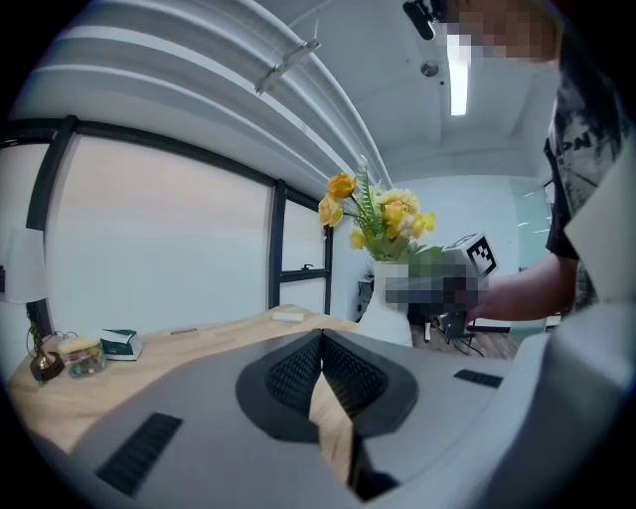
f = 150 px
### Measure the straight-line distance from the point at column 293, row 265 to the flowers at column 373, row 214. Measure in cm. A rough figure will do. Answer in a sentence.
The distance from the point at column 293, row 265 to the flowers at column 373, row 214 is 135 cm.

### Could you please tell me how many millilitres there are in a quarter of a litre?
250 millilitres

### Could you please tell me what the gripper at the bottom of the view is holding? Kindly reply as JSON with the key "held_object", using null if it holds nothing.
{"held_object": null}

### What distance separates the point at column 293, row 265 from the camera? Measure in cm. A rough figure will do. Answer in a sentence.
Looking through the camera, the point at column 293, row 265 is about 150 cm away.

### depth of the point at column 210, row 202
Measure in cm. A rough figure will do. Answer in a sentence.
The point at column 210, row 202 lies at roughly 87 cm from the camera.

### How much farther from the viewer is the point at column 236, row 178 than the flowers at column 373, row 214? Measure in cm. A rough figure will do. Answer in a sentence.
The distance from the camera to the point at column 236, row 178 exceeds that to the flowers at column 373, row 214 by 80 cm.

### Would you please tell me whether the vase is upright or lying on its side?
Upright

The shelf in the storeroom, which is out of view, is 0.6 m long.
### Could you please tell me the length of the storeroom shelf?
The storeroom shelf is 0.6 m long.

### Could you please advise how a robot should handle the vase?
Grip the vase gently around its body and keep it upright, taking care not to crush the flowers.

